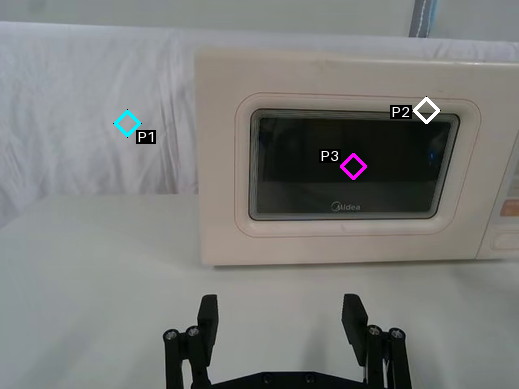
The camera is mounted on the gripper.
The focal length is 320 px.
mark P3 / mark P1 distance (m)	0.481
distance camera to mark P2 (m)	0.330
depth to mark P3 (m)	0.354
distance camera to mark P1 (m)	0.640
